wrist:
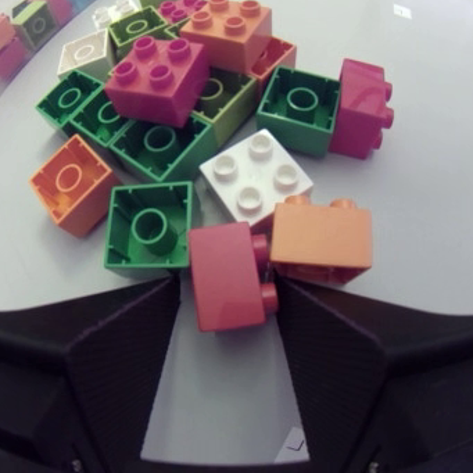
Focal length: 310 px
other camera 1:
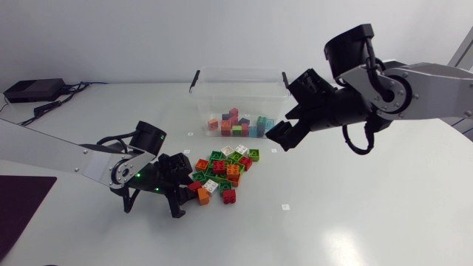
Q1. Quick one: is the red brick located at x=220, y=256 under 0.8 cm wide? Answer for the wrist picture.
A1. no

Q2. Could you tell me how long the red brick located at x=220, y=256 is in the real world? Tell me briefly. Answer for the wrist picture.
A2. Best guess, 3.2 cm.

